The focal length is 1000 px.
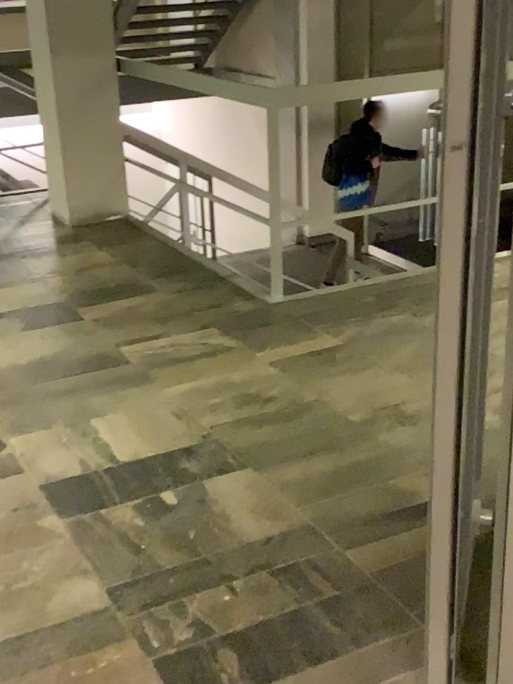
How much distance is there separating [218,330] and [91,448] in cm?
107

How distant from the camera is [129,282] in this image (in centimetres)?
469

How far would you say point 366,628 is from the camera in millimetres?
2224

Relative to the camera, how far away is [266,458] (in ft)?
9.88

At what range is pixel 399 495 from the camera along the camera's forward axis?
275cm

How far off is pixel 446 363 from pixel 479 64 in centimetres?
49

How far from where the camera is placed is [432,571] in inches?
74.1

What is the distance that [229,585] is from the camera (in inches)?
94.5

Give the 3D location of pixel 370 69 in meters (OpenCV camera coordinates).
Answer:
(0.50, -1.19, 4.39)

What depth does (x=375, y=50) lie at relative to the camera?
4406 mm

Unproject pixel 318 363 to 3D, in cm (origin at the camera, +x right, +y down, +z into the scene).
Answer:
(23, 8, 368)

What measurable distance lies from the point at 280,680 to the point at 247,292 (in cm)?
264

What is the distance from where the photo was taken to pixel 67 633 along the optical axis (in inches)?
88.3

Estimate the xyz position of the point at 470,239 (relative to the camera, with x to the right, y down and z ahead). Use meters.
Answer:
(0.34, -0.16, 1.62)

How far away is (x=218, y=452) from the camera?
3.06m
